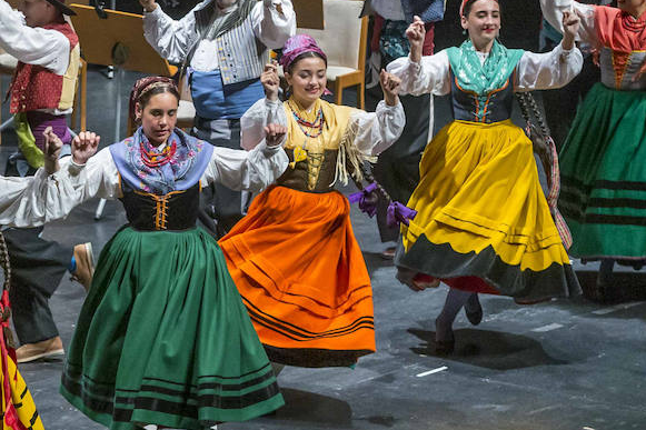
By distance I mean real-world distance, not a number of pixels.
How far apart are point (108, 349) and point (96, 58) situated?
521 centimetres

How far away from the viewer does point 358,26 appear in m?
18.1

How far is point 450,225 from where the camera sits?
1297cm

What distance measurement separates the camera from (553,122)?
19718 mm

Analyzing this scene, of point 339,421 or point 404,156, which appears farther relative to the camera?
point 404,156

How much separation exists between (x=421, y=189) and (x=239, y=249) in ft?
4.07

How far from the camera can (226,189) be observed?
14036 mm

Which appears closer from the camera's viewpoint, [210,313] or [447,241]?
[210,313]

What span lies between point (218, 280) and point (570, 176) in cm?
382

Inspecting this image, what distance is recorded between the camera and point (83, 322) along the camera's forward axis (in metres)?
11.0

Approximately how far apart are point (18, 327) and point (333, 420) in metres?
1.45

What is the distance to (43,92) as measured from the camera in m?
13.4

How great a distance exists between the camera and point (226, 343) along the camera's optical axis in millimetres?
10859

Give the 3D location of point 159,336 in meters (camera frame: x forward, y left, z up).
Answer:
(10.71, 0.44, -0.33)

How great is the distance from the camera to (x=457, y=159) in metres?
13.1

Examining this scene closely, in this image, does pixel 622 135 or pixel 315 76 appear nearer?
pixel 315 76

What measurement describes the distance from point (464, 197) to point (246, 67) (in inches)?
52.3

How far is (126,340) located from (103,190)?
414mm

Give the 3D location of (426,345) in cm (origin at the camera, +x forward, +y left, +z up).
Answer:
(1372, -36, -45)

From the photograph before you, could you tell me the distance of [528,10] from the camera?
2131 cm

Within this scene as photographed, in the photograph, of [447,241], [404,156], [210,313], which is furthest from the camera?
[404,156]

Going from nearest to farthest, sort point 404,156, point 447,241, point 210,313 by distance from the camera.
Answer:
point 210,313 < point 447,241 < point 404,156

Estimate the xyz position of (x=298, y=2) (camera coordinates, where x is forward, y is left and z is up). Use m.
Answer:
(16.89, 0.10, 0.91)
